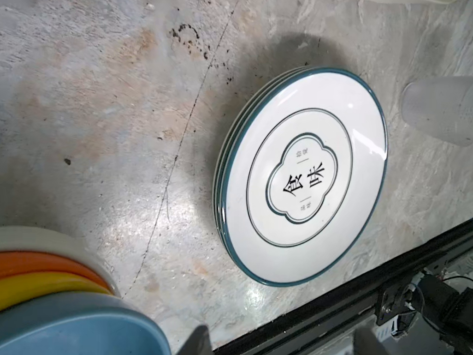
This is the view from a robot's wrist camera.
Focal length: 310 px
Lateral offset, tool tip to the plate near (298, 176)?
Answer:
right by 2.1 centimeters
What's the remaining forward stroke to the plate near (298, 176)?
Answer:
20.4 centimeters
